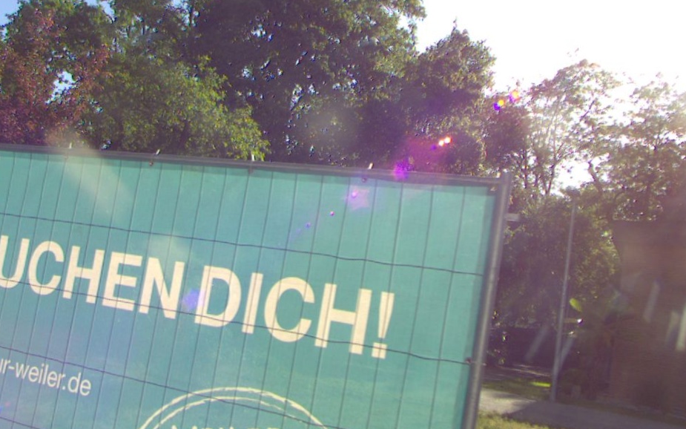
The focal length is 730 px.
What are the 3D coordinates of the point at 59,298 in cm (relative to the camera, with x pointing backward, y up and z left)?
(-311, -36, 126)

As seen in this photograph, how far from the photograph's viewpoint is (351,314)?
8.75 feet

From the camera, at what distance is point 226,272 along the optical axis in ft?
9.40

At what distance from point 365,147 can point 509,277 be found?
23951mm

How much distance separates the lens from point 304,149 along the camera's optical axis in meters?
21.4

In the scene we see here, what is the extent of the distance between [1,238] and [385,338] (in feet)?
6.32

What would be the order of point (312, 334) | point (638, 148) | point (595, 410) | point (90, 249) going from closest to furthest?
point (312, 334) → point (90, 249) → point (595, 410) → point (638, 148)

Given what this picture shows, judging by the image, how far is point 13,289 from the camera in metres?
3.22

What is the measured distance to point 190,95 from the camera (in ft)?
43.9

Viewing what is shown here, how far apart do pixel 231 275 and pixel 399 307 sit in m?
0.69

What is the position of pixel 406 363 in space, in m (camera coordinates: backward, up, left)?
(-2.57, -0.50, -0.21)

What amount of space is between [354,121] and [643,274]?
9194 mm

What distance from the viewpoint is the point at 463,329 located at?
2533 mm

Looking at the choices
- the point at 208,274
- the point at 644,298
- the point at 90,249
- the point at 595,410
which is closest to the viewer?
the point at 208,274

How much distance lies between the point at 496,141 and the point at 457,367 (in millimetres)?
41778

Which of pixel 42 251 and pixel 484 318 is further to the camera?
pixel 42 251

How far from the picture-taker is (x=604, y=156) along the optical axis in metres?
47.3

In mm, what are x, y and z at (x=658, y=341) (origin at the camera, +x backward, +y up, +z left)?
(-21068, -3375, -8508)

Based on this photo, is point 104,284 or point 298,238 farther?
point 104,284

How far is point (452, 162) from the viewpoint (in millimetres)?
22881

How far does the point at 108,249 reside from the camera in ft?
10.1

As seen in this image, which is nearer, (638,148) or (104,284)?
(104,284)

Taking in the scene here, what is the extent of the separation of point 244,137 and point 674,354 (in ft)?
46.5
